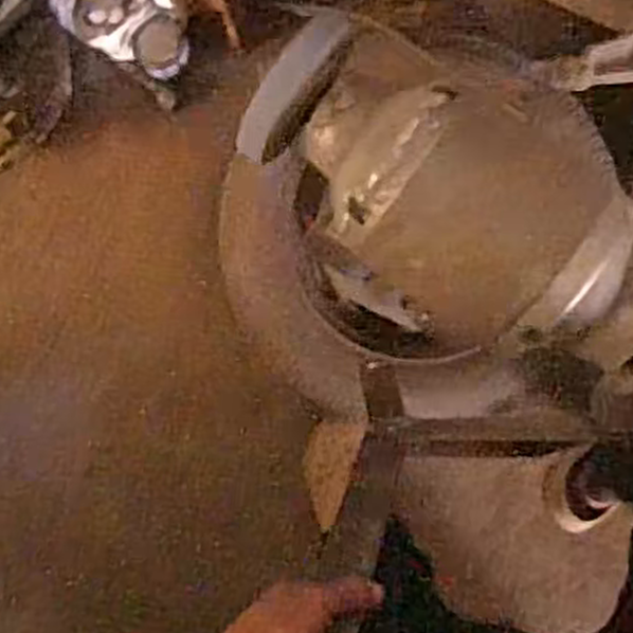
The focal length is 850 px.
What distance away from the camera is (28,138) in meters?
1.226

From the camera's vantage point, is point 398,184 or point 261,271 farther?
point 261,271

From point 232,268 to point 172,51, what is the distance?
12.94 inches

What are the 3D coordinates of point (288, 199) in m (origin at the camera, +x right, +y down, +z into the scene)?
(-0.037, -0.153, 1.106)

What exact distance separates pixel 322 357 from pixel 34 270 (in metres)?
0.478

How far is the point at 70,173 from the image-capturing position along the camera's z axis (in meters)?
1.279

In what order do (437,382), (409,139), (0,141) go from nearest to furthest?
1. (409,139)
2. (437,382)
3. (0,141)

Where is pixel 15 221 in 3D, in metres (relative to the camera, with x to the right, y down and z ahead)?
(-0.447, -0.141, 1.242)

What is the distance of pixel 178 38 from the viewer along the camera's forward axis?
3.932 feet

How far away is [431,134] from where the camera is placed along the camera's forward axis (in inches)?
24.03

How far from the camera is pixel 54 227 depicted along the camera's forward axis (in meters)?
1.280

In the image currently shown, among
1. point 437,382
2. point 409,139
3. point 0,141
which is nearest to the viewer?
point 409,139

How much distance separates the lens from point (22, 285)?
4.189 feet

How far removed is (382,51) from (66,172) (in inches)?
20.32

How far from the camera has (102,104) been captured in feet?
4.182

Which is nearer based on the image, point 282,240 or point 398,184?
point 398,184

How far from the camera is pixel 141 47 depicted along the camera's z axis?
1197 mm

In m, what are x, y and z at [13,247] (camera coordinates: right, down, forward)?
(-0.453, -0.104, 1.251)

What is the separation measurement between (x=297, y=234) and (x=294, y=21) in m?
0.295

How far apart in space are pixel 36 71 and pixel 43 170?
143 mm

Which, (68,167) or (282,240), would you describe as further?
(68,167)

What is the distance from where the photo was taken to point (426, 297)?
1083 mm

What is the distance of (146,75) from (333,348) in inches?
19.47
